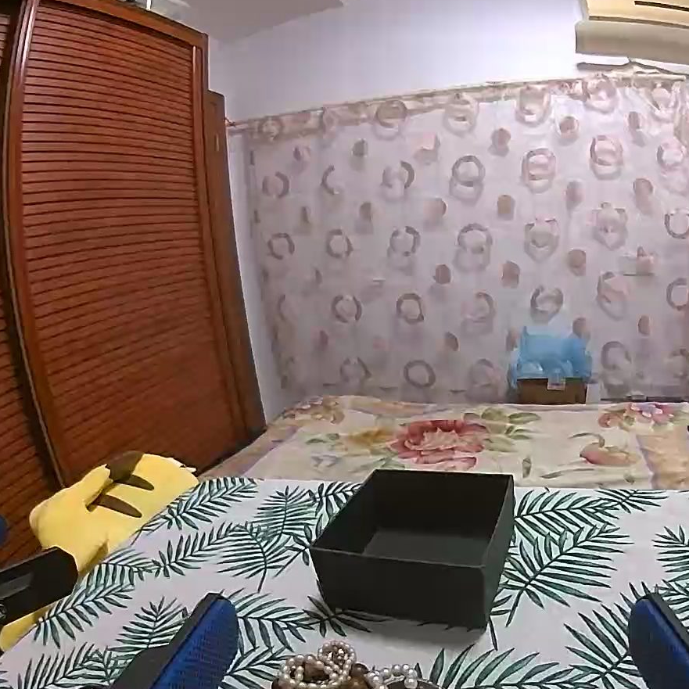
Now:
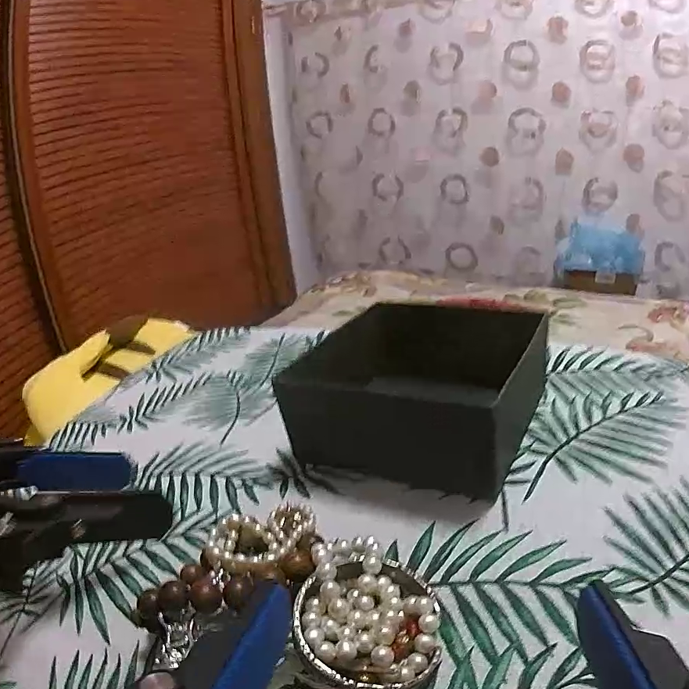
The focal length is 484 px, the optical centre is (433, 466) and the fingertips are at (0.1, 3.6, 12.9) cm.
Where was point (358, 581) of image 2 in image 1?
out of view
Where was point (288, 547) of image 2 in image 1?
[344, 675]
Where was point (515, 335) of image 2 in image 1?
[489, 496]
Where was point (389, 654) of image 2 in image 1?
out of view
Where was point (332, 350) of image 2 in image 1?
[349, 518]
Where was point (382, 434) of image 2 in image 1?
[400, 588]
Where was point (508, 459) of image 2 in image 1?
[492, 596]
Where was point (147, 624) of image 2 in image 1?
out of view
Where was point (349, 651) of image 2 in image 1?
out of view
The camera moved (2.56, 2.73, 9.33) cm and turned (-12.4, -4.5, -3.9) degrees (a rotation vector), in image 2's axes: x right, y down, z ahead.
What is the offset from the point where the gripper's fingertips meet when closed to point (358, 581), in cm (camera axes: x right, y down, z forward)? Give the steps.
Match in image 1: out of view, so can't triangulate
Depth ≈ 18.3 cm
Right of the camera ≈ -2.9 cm
Down from the camera ≈ 4.5 cm
Offset = (right, down, depth) - fingertips = (-2.9, 4.5, 18.3) - (0.1, 3.6, 12.9) = (-3.0, 0.9, 5.4) cm
Would closing now pinch that exact spot? no
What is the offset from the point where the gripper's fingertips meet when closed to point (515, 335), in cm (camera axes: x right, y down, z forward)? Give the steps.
Match in image 1: (489, 496)
Lens distortion: too large to triangulate
Depth ≈ 31.1 cm
Right of the camera ≈ 5.5 cm
Down from the camera ≈ -8.7 cm
Offset = (right, down, depth) - fingertips = (5.5, -8.7, 31.1) - (0.1, 3.6, 12.9) = (5.4, -12.3, 18.2) cm
Would closing now pinch that exact spot? no
